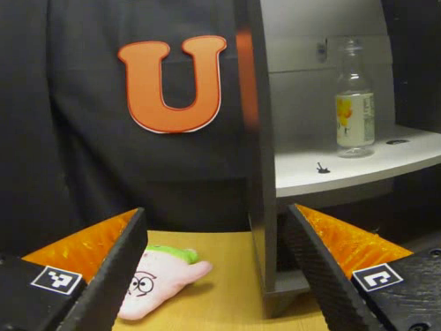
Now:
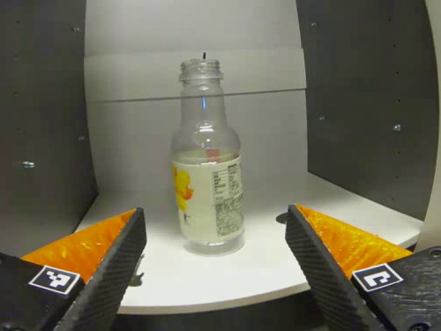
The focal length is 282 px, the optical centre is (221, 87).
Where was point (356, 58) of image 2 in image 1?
[425, 41]
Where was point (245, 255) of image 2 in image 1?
[376, 155]
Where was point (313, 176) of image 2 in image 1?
[399, 125]
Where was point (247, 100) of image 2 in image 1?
hidden
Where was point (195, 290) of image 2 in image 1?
[359, 167]
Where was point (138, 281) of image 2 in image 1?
[324, 169]
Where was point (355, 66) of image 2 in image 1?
[424, 46]
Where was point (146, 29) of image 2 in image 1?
[287, 22]
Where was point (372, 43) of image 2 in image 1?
[434, 31]
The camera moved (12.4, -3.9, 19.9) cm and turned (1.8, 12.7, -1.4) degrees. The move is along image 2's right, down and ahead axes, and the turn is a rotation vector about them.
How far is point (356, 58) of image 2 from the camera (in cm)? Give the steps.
Same point in image 1: (425, 41)
Lens distortion: too large to triangulate
Depth by eye ≈ 32.2 cm
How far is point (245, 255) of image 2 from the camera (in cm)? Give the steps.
Same point in image 1: (376, 155)
Lens distortion: too large to triangulate
Depth by eye ≈ 21.5 cm
